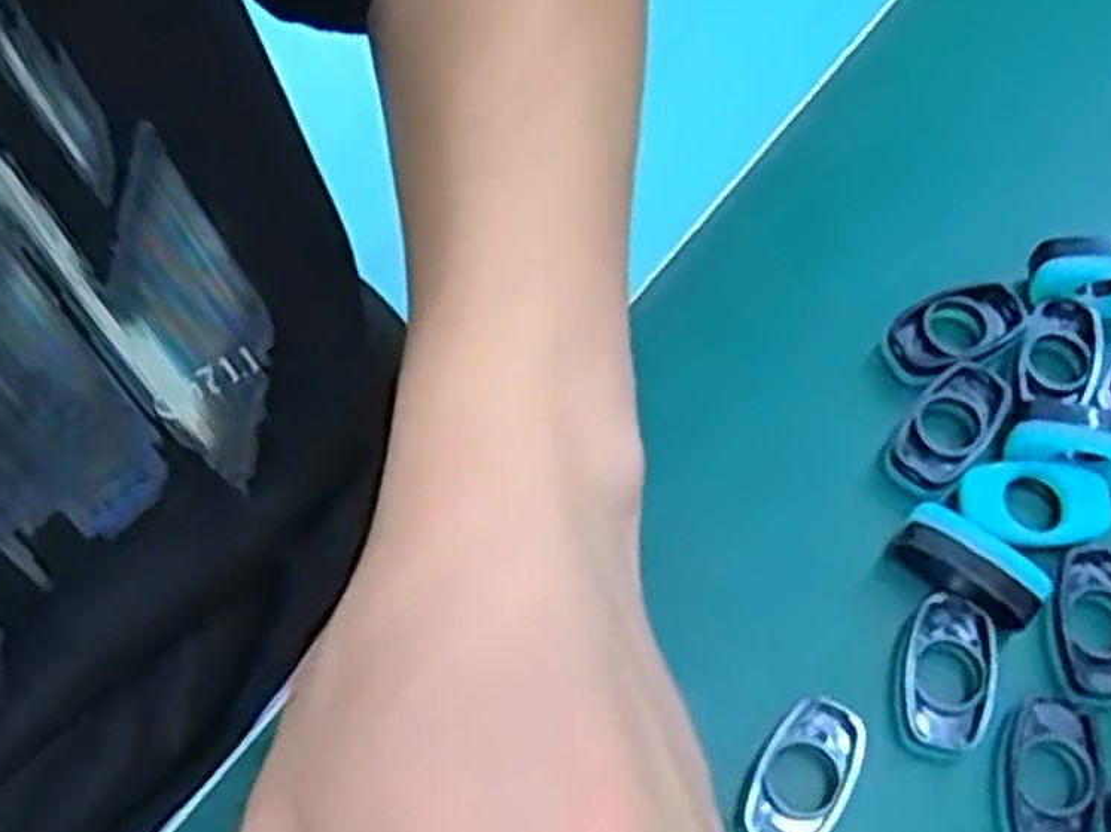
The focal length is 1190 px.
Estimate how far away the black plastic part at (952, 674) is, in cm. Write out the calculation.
Endpoints: (954, 595), (937, 756)
Physical size ~ 3.4 cm
Size in the image = sqrt((954 - 937)**2 + (756 - 595)**2) = 162 px
Depth = focal length * physical size / size in the image = 1190 * 3.4 / 162 = 25.0 cm
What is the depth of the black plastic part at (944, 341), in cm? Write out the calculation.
Endpoints: (884, 361), (1021, 299)
Physical size ~ 3.6 cm
Size in the image = sqrt((1021 - 884)**2 + (361 - 299)**2) = 150 px
Depth = focal length * physical size / size in the image = 1190 * 3.6 / 150 = 28.6 cm
